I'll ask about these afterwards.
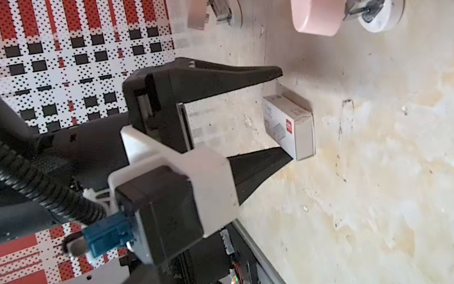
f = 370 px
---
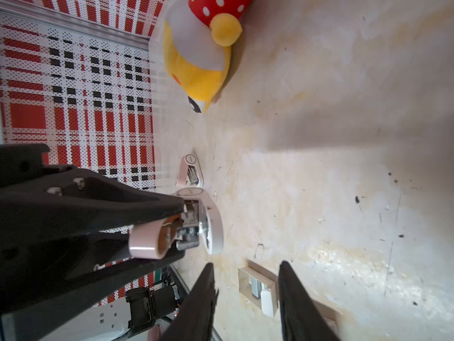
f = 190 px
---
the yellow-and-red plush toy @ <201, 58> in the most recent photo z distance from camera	22.4 centimetres
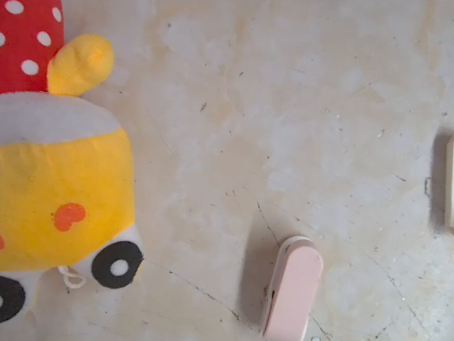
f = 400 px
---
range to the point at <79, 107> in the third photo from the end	82.6 centimetres
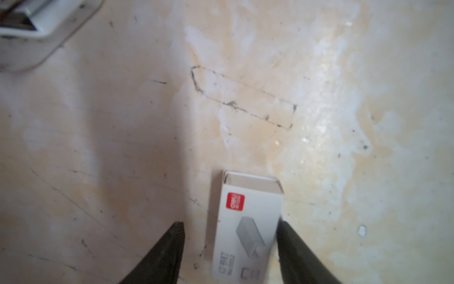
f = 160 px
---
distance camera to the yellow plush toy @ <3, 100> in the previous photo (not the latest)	22.2 centimetres
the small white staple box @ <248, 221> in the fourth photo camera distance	8.3 centimetres
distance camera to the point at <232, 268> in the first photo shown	58.0 centimetres
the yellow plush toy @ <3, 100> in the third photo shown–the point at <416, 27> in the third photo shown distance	26.4 centimetres
